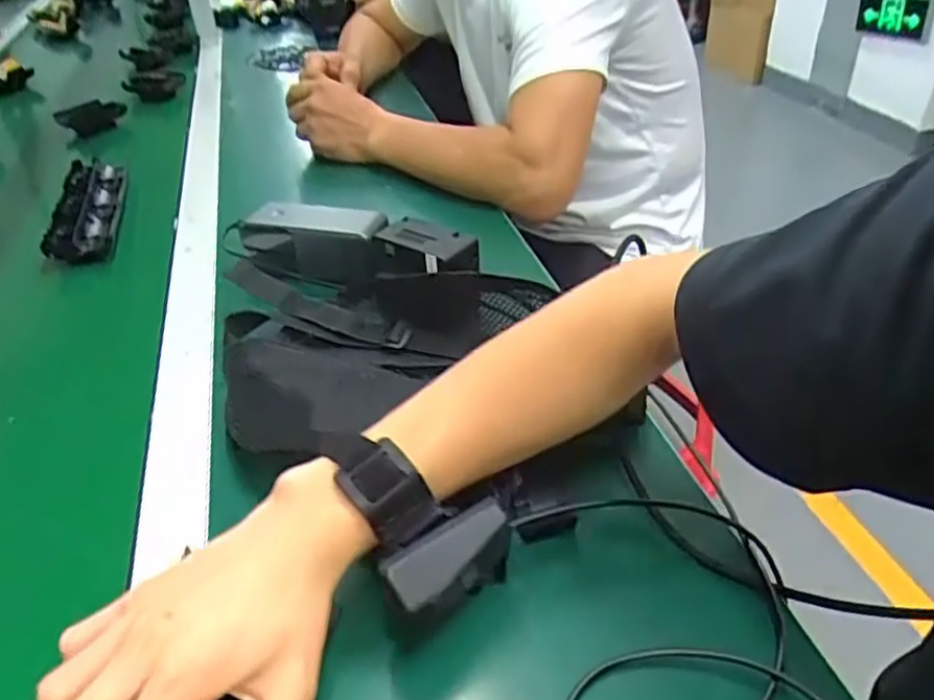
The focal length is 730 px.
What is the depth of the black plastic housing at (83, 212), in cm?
80.4
